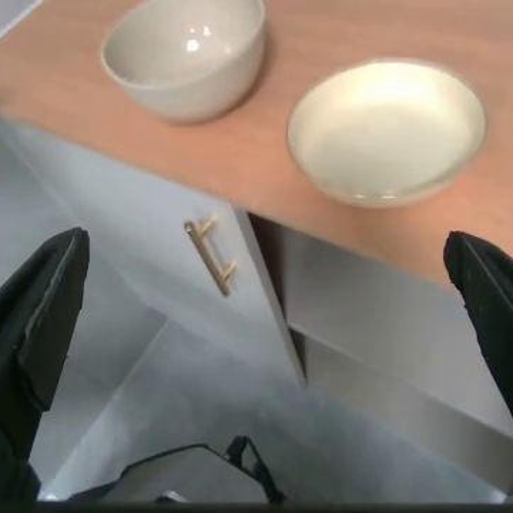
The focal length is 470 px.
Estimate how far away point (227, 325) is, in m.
0.828
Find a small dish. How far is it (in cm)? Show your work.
Location: (388, 123)
Edge pixels: (306, 172), (471, 90)
Apparent size = sqrt((471 - 306)**2 + (172 - 90)**2) = 184 px
Physical size ~ 13.7 cm
Distance from the camera = focal length * physical size / apparent size = 470 * 13.7 / 184 = 35.0 cm
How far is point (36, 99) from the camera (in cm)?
49.7
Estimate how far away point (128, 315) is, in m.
1.083
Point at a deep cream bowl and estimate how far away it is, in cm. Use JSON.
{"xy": [183, 47], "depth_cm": 46.3}
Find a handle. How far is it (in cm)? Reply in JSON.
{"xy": [198, 232], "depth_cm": 48.0}
